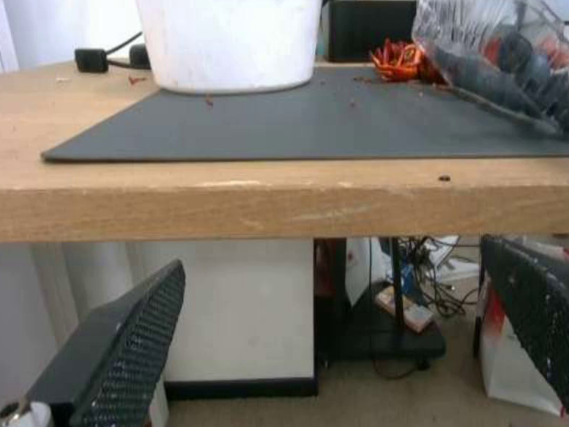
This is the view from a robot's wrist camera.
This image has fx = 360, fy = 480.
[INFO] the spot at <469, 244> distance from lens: 1.71 m
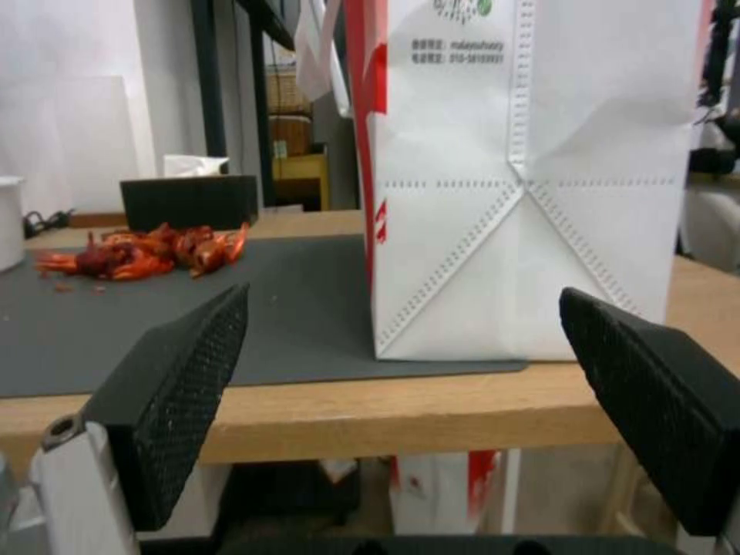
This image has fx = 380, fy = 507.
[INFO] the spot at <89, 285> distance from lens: 0.45 m
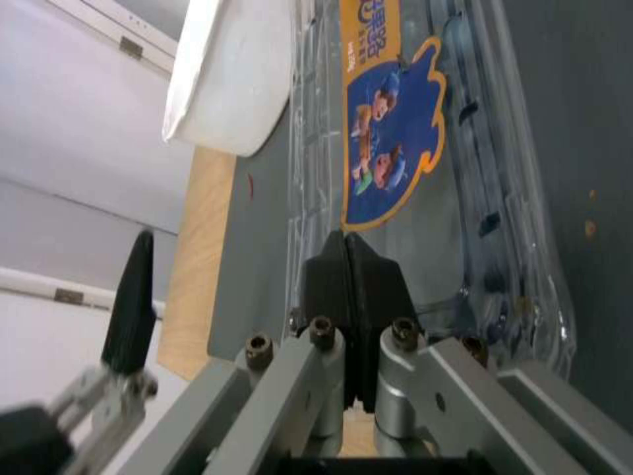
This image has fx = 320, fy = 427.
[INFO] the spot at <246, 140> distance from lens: 0.33 m
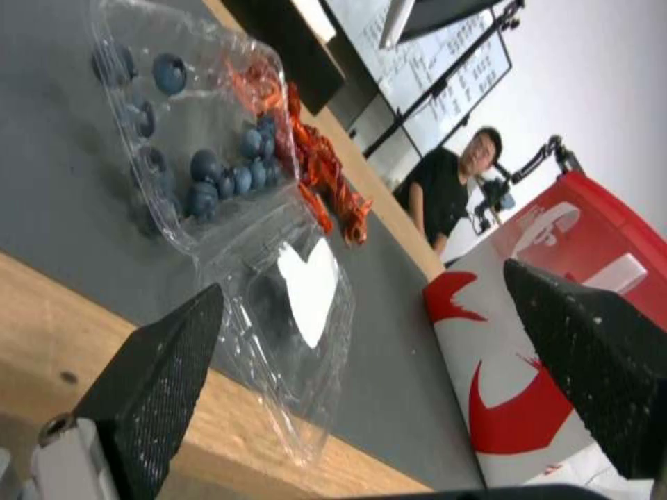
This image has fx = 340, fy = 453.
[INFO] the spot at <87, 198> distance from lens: 0.17 m
